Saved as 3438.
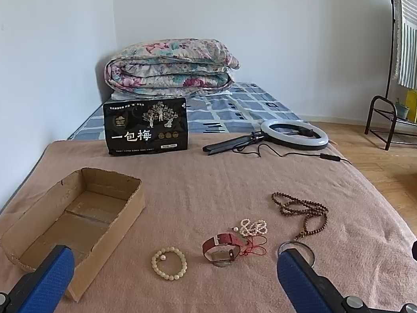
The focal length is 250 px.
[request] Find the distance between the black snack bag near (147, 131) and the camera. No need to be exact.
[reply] ~67 centimetres
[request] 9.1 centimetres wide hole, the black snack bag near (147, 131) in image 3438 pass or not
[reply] No
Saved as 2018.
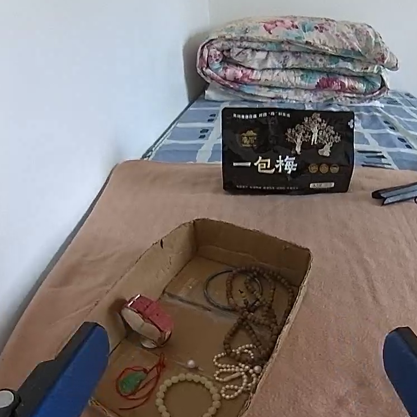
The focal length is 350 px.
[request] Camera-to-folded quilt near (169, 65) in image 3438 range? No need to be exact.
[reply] ~122 centimetres
